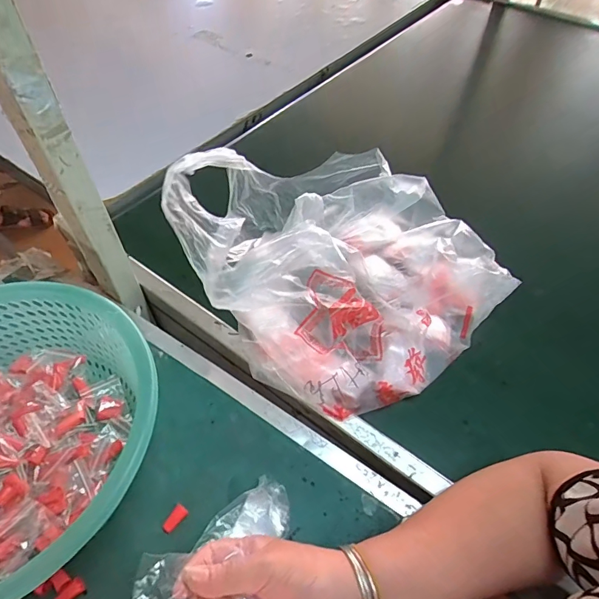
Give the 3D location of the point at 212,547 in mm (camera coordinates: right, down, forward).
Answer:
(-66, 189, 316)

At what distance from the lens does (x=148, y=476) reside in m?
0.406

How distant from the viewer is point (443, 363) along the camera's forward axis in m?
0.461

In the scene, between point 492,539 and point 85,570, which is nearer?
point 492,539

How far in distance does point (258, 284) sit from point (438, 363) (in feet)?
0.722

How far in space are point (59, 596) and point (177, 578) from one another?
0.448 feet

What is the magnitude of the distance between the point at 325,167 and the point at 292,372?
0.306 m

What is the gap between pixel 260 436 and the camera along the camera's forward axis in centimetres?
42.8

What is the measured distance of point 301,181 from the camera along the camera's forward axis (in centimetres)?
58.9

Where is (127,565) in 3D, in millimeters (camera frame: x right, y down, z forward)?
(-148, 229, 358)

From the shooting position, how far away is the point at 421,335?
46.0 cm

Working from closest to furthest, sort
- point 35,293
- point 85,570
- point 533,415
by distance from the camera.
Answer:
point 85,570 < point 35,293 < point 533,415

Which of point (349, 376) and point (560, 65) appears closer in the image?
point (349, 376)

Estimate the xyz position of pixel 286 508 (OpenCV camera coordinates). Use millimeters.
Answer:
(-12, 194, 386)

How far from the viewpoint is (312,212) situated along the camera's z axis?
504 mm

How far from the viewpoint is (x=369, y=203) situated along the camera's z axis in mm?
571

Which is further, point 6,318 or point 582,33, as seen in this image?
point 582,33

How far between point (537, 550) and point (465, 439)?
0.454 feet

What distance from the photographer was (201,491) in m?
0.397

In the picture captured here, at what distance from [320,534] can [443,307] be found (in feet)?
0.963

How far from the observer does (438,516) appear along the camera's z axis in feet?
1.087

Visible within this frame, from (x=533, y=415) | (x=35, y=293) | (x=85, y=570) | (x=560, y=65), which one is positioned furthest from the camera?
(x=560, y=65)

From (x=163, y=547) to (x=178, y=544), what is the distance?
1.4cm
